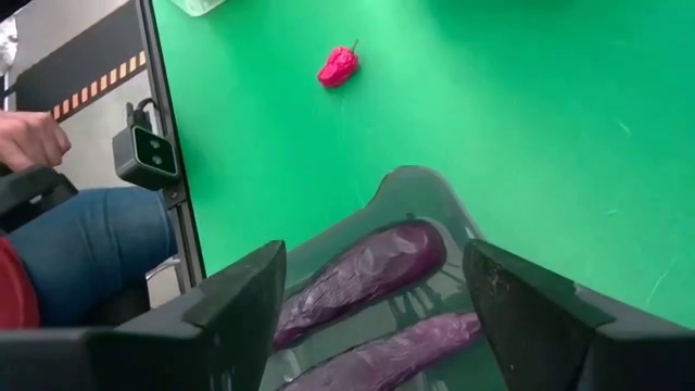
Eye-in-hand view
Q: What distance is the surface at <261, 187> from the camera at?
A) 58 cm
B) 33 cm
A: B
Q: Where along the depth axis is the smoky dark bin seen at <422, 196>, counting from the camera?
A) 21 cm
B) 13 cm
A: A
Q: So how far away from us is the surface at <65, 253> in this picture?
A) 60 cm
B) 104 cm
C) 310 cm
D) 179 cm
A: A
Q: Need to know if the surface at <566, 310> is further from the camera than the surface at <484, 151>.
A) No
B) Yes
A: A
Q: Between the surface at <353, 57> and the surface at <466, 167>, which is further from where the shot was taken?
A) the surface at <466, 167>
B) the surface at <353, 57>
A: B
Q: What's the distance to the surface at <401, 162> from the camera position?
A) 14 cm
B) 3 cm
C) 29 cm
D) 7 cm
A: C
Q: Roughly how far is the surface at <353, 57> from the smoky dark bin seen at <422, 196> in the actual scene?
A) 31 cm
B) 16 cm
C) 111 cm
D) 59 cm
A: B
